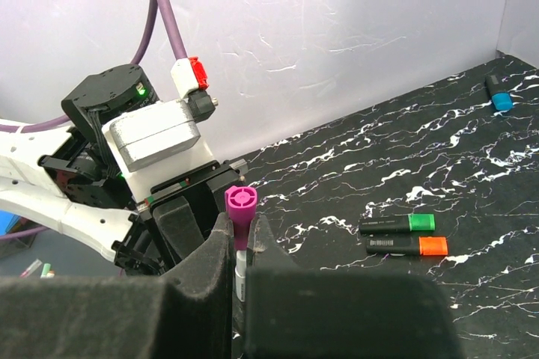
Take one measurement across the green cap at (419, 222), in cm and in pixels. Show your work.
Real size ≈ 3.5 cm
Endpoints: (409, 222), (434, 222)
Size in the image = 434 − 409 = 25 px
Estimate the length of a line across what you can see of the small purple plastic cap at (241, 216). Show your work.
Real size ≈ 2.5 cm
Endpoints: (241, 187), (241, 250)
Size in the image = 250 − 187 = 63 px
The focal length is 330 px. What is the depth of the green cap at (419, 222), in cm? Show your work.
Distance from the camera = focal length × real size ÷ size in the image = 330 × 3.5 ÷ 25 = 46.2 cm
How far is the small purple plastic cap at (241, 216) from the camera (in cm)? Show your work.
Distance from the camera = focal length × real size ÷ size in the image = 330 × 2.5 ÷ 63 = 13.1 cm
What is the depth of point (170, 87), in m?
0.631
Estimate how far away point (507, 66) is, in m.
0.661
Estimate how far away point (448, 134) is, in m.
0.590
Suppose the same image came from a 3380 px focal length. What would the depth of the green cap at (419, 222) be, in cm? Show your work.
Distance from the camera = focal length × real size ÷ size in the image = 3380 × 3.5 ÷ 25 = 473.2 cm
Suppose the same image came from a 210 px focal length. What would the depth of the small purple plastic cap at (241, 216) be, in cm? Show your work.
Distance from the camera = focal length × real size ÷ size in the image = 210 × 2.5 ÷ 63 = 8.3 cm
